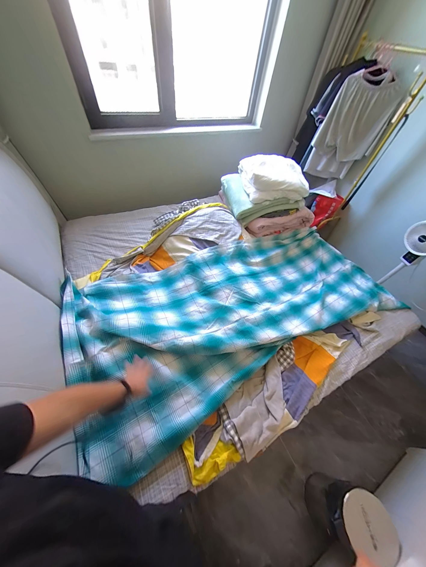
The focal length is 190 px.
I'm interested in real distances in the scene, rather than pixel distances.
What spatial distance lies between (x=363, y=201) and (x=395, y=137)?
16.67 inches

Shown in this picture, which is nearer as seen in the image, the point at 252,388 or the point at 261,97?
the point at 252,388

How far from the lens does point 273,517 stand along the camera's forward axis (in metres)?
0.890

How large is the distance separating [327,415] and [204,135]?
2456mm

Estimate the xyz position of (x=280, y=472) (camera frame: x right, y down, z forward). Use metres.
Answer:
(0.374, 1.048, 1.033)

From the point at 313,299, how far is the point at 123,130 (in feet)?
5.744

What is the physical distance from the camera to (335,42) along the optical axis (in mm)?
1346

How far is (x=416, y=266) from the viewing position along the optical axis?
1408mm

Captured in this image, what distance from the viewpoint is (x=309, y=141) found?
1.635m

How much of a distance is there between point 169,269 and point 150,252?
0.654ft

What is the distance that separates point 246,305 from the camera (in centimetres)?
104.5

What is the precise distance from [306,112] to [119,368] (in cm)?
228.8

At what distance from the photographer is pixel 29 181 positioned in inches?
39.89

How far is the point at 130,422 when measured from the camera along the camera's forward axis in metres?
0.696

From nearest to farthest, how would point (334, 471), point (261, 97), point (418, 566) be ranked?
1. point (418, 566)
2. point (334, 471)
3. point (261, 97)

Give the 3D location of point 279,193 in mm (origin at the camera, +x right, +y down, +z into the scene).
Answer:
(465, -633, 1308)

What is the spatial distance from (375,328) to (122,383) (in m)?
1.276

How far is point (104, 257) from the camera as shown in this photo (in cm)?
122.7

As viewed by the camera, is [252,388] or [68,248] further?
[68,248]

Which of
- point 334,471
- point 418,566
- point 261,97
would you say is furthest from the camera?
point 261,97

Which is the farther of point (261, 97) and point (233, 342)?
point (261, 97)

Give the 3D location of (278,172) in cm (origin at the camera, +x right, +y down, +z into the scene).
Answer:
(51.3, -87.6, 147.2)

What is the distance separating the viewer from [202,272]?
1.131m
